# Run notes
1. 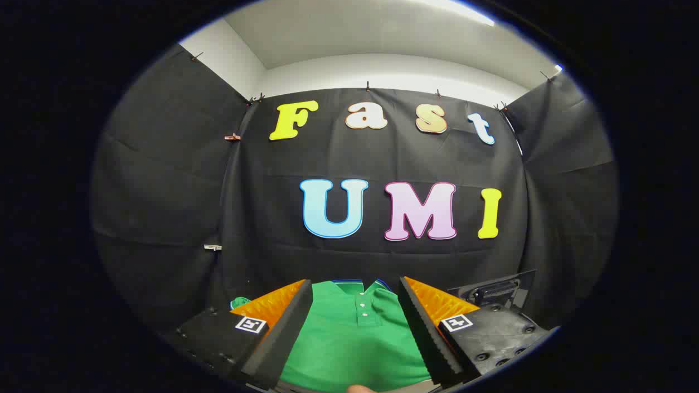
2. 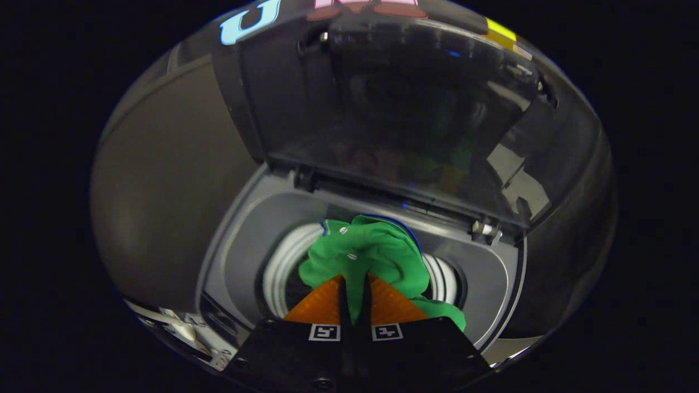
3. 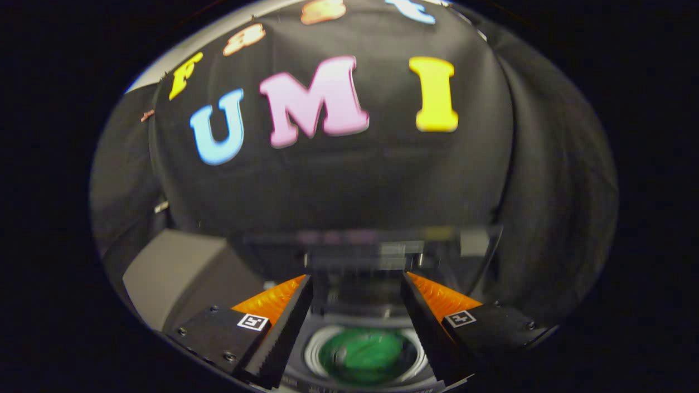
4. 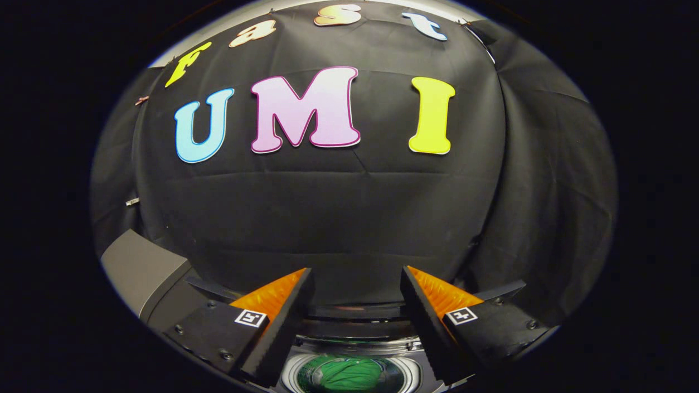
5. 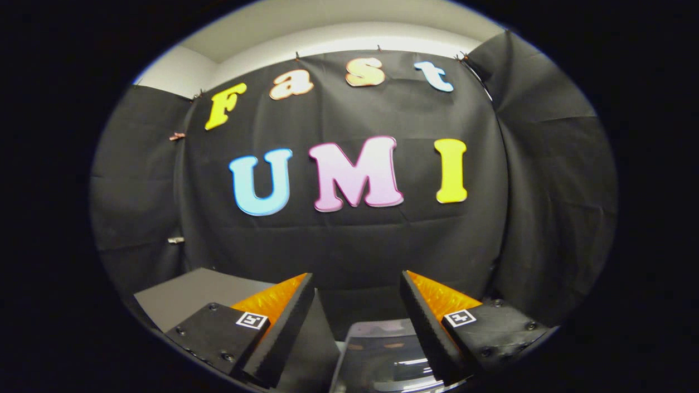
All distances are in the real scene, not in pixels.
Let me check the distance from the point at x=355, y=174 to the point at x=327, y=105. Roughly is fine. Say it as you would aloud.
forty centimetres
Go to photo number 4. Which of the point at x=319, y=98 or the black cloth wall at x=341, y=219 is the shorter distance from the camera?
the point at x=319, y=98
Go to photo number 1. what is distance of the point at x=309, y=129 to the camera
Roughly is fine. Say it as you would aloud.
one hundred four centimetres
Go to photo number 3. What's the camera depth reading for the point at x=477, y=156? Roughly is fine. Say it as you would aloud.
sixty centimetres
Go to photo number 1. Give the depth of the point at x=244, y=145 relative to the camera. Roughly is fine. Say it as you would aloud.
one hundred nine centimetres
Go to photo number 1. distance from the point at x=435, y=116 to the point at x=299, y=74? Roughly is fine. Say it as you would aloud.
one hundred twenty-one centimetres
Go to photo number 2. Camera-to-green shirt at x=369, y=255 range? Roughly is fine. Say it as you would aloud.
fifteen centimetres
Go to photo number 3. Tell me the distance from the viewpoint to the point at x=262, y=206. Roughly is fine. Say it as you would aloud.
eighty-one centimetres
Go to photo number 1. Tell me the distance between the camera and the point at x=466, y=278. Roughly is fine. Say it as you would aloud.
seventy-four centimetres
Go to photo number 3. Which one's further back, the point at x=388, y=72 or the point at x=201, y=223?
the point at x=201, y=223
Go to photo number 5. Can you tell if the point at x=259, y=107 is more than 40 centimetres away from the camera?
yep
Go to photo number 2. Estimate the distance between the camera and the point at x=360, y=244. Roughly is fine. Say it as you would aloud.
sixteen centimetres
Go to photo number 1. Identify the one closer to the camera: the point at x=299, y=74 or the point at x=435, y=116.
the point at x=435, y=116
